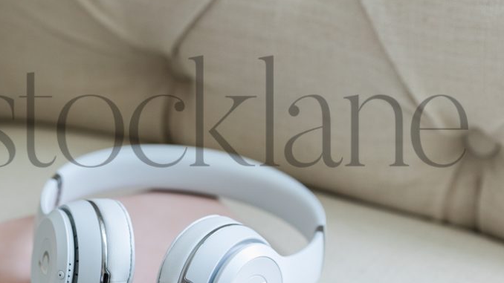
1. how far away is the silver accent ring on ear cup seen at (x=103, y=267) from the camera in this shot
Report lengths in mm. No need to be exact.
Its depth is about 743 mm.
